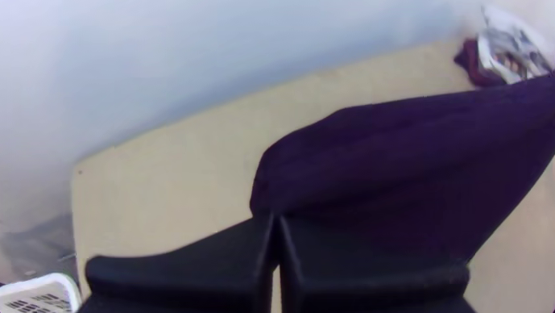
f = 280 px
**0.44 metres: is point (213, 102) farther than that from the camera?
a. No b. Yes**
b

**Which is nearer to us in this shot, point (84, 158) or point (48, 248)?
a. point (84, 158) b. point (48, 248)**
a

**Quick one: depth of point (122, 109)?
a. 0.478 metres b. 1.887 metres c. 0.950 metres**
a

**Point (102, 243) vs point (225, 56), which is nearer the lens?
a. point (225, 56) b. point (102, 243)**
b

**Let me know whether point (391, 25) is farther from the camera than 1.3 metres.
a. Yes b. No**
b

